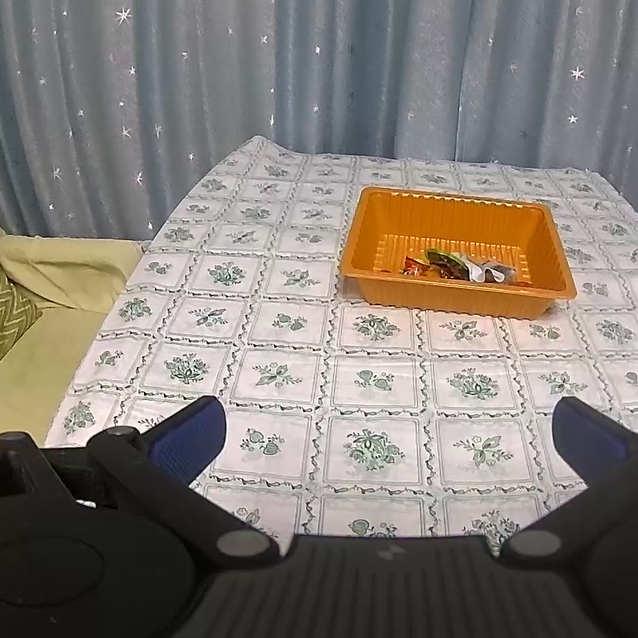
<question>Not the length, the width: how wide is the orange plastic tray @ (396, 223)?
Options: 0.51 m | 0.15 m | 0.27 m</question>
<answer>0.27 m</answer>
<question>Nearer to camera: the orange plastic tray @ (396, 223), or the floral checked cloth @ (370, 418)?
Options: the floral checked cloth | the orange plastic tray</question>
<answer>the floral checked cloth</answer>
